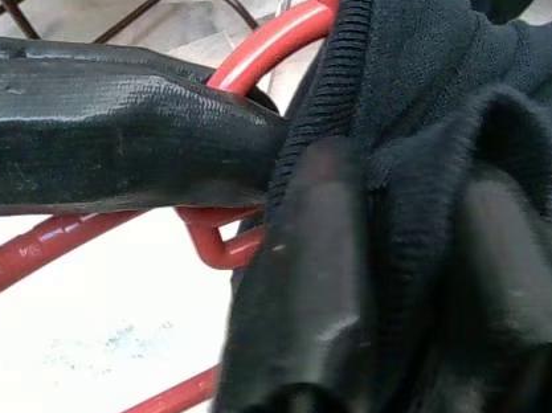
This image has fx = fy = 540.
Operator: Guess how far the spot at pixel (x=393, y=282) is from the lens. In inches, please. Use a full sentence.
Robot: The z-distance from the camera to the spot at pixel (x=393, y=282) is 2.7 inches.
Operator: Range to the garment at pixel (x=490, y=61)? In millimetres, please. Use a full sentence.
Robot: The camera is separated from the garment at pixel (x=490, y=61) by 102 millimetres.
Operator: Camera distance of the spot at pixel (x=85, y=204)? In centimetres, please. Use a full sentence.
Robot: The camera is separated from the spot at pixel (x=85, y=204) by 8.5 centimetres.
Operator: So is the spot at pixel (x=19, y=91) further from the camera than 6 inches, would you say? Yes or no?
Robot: No.
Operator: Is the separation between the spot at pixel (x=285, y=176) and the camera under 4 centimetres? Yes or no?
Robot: No.
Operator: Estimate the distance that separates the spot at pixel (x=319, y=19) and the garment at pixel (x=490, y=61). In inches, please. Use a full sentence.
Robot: The estimated distance from the garment at pixel (x=490, y=61) to the spot at pixel (x=319, y=19) is 1.4 inches.
